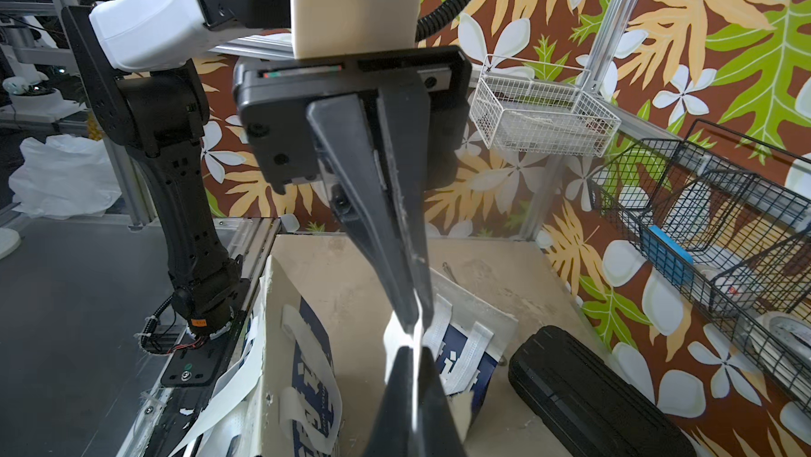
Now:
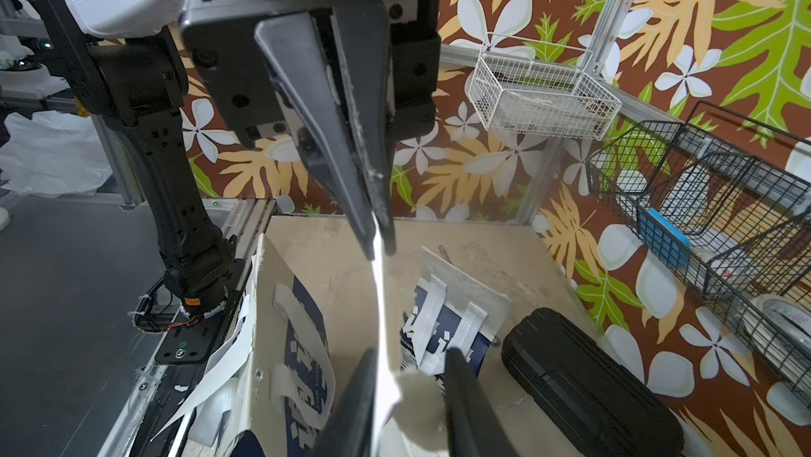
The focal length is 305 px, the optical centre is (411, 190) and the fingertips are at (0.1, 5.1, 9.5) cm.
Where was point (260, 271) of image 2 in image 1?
[268, 294]
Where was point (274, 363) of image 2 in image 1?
[283, 386]
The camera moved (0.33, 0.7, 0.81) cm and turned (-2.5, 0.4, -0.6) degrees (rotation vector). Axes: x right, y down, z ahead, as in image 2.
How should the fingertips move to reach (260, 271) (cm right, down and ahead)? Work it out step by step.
Match in image 1: (268, 294)
Lens distortion: small
Without the rotation = (268, 294) rotated by (2.5, -0.4, 0.6) degrees = (266, 278)
Disparity in y = 278 - 271 = 7 px, too small to triangulate
Estimated depth ≈ 31.2 cm
Right of the camera ≈ -15.5 cm
Down from the camera ≈ 7.7 cm
From the fingertips = (right, down, depth) - fingertips = (-15.5, 7.7, 31.2) - (0.1, 5.1, 9.5) = (-15.6, 2.6, 21.7) cm
Would the fingertips close on that exact spot? no
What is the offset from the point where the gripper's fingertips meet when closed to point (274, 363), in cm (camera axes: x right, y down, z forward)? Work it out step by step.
Match in image 1: (283, 386)
Lens distortion: small
Without the rotation = (283, 386) rotated by (2.5, -0.4, 0.6) degrees = (282, 367)
Disparity in x = 282 - 274 = 8 px, too small to triangulate
Estimated depth ≈ 28.7 cm
Right of the camera ≈ -12.9 cm
Down from the camera ≈ 15.2 cm
From the fingertips = (right, down, depth) - fingertips = (-12.9, 15.2, 28.7) - (0.1, 5.1, 9.5) = (-13.0, 10.1, 19.2) cm
Would the fingertips close on that exact spot? no
